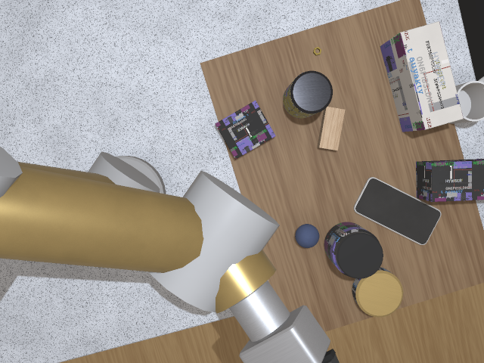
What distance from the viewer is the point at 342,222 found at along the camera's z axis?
87.3 centimetres

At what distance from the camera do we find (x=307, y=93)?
0.74 metres

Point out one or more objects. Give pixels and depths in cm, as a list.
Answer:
- jar (353, 250): 78.2 cm
- block (330, 128): 84.5 cm

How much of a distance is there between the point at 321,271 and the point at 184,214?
0.46 metres

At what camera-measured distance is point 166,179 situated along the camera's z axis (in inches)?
34.35

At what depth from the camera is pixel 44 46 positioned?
0.85 meters

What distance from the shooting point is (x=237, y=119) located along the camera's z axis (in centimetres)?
83.9

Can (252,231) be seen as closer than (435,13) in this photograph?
Yes

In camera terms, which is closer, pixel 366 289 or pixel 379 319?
pixel 366 289

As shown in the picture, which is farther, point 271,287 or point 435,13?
point 435,13

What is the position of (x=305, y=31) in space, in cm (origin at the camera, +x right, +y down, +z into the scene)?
(11.2, -26.6, 85.6)

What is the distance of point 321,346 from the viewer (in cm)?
52.4

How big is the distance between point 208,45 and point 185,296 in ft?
1.66

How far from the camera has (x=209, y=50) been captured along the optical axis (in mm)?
858

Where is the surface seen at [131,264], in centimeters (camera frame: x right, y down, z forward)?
(-10.8, 8.1, 47.4)

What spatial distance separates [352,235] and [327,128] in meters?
0.19

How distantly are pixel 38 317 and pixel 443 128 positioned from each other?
812 millimetres

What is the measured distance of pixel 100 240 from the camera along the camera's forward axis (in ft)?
1.45
